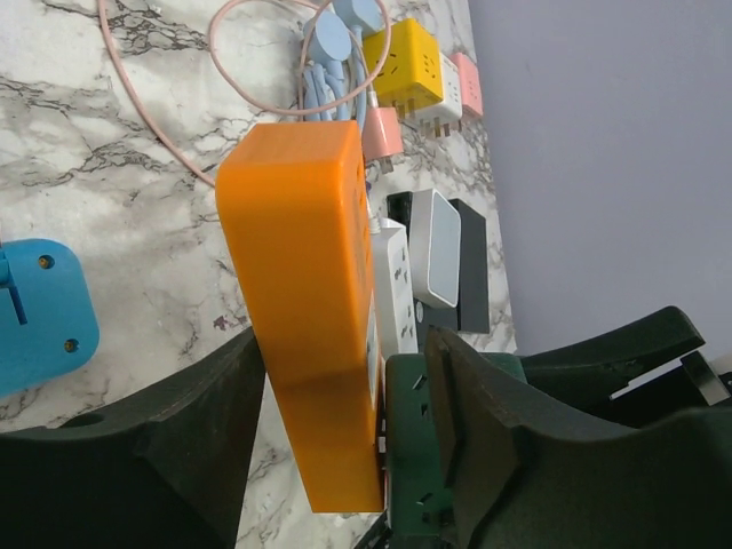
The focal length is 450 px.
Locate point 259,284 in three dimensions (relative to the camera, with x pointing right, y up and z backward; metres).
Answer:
(-0.028, -0.001, -0.114)

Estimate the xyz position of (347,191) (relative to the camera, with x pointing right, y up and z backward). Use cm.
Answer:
(-0.5, 2.1, -10.5)

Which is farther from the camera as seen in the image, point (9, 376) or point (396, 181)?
point (396, 181)

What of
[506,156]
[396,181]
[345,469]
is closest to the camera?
[345,469]

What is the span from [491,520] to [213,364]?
7.0 centimetres

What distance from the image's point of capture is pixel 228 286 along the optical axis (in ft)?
0.902

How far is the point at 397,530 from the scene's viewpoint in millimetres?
165

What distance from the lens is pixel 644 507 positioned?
1.57 inches

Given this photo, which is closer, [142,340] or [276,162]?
[276,162]

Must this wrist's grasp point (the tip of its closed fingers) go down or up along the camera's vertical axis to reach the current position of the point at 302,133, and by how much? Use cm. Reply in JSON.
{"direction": "up", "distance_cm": 5.7}

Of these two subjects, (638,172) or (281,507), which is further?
(638,172)

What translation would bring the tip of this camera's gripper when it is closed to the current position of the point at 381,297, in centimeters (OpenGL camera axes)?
(1.5, 0.5, -18.8)

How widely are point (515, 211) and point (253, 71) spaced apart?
1.834ft

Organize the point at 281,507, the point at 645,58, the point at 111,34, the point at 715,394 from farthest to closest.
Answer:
the point at 645,58 → the point at 281,507 → the point at 111,34 → the point at 715,394

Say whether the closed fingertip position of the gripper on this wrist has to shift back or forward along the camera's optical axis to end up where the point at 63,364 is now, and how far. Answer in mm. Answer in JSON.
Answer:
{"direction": "forward", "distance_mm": 33}

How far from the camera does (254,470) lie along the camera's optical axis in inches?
11.08

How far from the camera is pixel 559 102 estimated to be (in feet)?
2.278

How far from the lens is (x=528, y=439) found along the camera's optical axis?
0.060 metres

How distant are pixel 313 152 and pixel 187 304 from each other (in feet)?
0.580

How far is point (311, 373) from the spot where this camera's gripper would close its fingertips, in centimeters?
2.1

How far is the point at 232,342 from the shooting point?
5.05 inches

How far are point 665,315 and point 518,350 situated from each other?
0.623 metres

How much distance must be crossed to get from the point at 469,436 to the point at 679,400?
0.572ft

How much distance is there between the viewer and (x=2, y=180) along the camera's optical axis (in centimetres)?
18.3

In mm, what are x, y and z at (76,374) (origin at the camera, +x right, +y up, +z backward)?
(-133, -43, -200)

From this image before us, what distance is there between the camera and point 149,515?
7.0 centimetres

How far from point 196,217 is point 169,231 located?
0.065 feet
